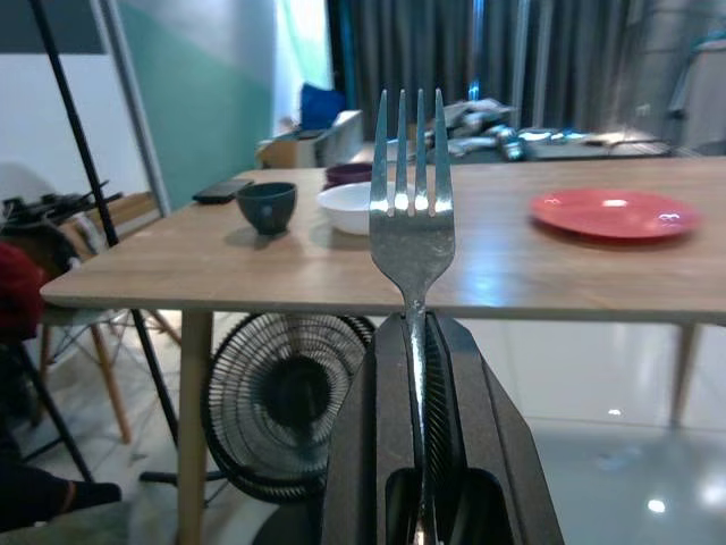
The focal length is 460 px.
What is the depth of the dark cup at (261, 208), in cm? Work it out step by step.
Physical span ~ 8.0 cm
Edges: (239, 208), (294, 208)
Apparent span = 294 - 239 = 55 px
Distance = focal length * physical span / apparent span = 460 * 8.0 / 55 = 66.9 cm
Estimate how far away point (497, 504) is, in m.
0.063
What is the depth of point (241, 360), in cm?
77.7
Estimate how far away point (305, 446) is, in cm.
77.4
